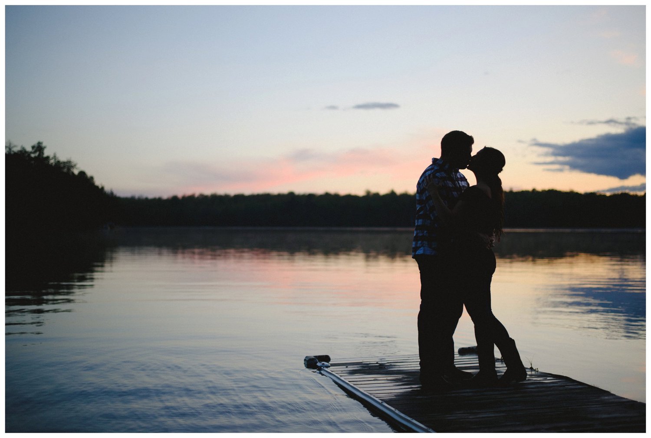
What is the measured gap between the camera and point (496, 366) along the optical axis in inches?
269

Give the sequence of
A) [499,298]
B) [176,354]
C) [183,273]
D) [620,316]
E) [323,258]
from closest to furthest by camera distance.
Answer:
[176,354] → [620,316] → [499,298] → [183,273] → [323,258]

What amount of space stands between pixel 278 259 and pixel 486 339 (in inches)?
932

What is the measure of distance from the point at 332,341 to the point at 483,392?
14.5 feet

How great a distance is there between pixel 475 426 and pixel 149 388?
3739 millimetres

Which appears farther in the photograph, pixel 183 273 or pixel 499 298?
pixel 183 273

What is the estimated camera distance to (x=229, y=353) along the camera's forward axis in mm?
8820

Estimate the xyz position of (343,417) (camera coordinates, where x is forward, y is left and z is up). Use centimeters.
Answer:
(580, -16, -179)

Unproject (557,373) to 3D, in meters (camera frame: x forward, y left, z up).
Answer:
(7.84, -2.83, -1.88)

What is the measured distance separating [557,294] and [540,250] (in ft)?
82.5

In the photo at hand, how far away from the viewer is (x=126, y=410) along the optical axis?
609cm

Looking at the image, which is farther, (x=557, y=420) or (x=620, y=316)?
(x=620, y=316)

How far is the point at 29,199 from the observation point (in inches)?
2781

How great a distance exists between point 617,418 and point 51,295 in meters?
13.4

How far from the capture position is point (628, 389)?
7.27 m

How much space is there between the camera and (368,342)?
9672 mm

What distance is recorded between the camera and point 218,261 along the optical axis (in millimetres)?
27438

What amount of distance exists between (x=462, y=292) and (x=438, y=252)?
43cm

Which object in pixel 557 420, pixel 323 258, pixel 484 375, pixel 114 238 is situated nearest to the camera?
pixel 557 420

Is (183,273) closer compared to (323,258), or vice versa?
(183,273)

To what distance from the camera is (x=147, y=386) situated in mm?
6992

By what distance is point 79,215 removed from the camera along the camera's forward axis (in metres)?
79.8

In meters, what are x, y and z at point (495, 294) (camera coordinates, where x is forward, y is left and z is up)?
(15.84, -4.20, -1.87)
